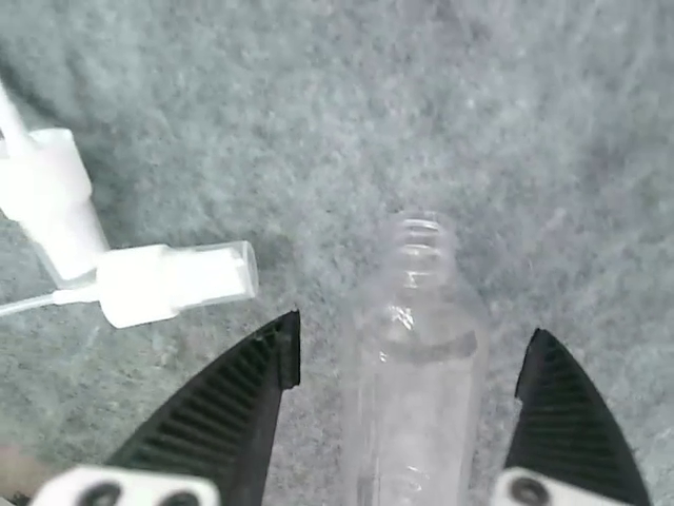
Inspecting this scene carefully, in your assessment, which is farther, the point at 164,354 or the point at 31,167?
the point at 164,354

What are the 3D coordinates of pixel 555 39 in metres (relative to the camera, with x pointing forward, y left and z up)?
(0.136, -0.060, 0.061)

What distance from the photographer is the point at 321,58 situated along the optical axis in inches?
5.29

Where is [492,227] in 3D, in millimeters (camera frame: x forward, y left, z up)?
(154, -47, 9)

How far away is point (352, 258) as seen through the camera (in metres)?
0.155

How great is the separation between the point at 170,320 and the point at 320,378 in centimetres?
5.6

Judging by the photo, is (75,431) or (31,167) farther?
(75,431)

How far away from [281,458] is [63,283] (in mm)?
100

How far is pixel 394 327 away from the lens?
163mm

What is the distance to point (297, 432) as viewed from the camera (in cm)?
17.8

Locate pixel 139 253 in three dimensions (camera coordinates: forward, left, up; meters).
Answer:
(0.137, 0.060, 0.000)

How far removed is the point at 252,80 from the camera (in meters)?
0.135

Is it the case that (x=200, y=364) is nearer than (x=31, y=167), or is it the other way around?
(x=31, y=167)

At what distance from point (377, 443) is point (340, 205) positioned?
0.307ft

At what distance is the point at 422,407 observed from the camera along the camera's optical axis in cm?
17.5

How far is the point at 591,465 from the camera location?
0.268 ft

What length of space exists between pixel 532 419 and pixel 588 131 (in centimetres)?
9.5

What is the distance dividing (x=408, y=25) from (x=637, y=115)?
7.5 cm

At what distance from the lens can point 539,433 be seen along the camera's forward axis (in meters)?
0.088

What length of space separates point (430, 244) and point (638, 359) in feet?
0.300

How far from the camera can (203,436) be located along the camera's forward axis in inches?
3.49
